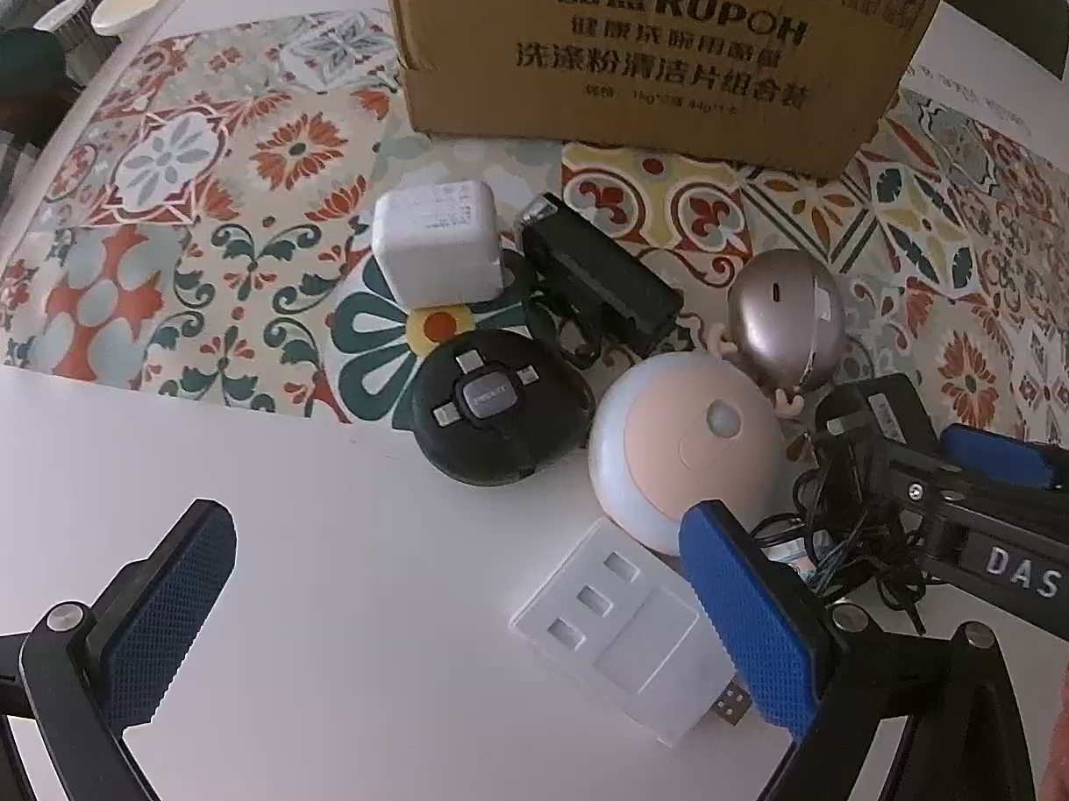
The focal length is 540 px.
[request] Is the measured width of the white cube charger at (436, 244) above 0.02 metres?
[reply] Yep
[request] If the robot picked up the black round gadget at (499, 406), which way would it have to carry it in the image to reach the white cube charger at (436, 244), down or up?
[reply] up
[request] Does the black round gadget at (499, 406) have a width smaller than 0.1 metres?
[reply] Yep
